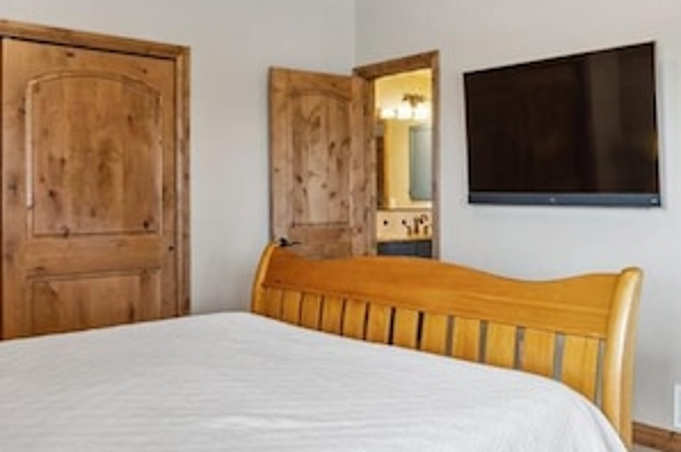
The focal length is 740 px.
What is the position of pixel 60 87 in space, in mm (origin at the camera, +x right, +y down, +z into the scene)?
(-1376, -698, 3988)

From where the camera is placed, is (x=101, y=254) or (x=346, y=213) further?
(x=346, y=213)

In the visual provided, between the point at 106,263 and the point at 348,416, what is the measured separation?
9.01 feet

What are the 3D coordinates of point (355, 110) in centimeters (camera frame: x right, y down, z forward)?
(12, -77, 499)

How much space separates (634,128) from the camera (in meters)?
3.26

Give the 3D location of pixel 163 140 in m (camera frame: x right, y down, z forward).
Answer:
(-0.95, -0.47, 4.29)

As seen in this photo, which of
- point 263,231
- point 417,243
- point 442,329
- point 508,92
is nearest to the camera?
point 442,329

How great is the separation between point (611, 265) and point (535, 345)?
65.4 inches

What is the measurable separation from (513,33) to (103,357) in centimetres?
267

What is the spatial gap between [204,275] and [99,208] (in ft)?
2.24

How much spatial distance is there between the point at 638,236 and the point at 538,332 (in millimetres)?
1604

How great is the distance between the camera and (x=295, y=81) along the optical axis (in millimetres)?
4658

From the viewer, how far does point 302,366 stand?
216 cm

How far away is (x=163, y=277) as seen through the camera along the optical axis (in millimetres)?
4291

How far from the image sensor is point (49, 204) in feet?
13.0

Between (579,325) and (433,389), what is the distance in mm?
432

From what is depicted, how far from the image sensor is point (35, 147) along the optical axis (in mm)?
3931

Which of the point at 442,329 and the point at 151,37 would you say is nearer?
the point at 442,329

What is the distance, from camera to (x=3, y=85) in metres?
3.84

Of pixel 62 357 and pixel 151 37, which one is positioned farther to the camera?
pixel 151 37

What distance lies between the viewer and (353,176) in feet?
16.2

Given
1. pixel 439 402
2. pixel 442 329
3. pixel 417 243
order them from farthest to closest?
pixel 417 243
pixel 442 329
pixel 439 402

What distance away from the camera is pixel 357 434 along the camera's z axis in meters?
1.54
